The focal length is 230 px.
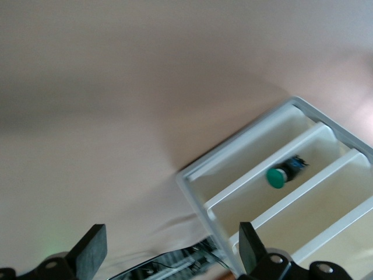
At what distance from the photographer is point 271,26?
30.1 cm

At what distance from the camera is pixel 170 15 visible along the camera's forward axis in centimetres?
23.2

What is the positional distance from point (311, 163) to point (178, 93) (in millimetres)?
291

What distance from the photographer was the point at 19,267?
0.41m

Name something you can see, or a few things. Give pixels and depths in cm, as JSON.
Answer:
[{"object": "green button", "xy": [275, 178], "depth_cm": 40.1}, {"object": "cabinet", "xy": [195, 195], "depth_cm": 39.7}]

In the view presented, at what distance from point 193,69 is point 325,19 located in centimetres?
22.3

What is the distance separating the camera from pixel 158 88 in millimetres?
286

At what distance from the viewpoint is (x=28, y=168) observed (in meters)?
0.28

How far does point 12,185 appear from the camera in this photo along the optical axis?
0.28 m

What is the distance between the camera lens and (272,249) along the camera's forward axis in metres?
0.13

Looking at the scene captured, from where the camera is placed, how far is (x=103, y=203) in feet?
1.29

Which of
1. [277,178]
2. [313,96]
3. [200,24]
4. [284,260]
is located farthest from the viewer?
[313,96]

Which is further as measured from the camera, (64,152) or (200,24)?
(64,152)

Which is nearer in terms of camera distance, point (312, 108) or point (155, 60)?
point (155, 60)

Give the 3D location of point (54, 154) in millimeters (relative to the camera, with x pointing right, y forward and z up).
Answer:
(-167, 280, -15)

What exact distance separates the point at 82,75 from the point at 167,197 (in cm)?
32.2

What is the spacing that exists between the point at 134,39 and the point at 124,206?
314 mm

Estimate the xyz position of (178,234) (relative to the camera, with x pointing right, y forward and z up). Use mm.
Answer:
(-31, 675, -276)
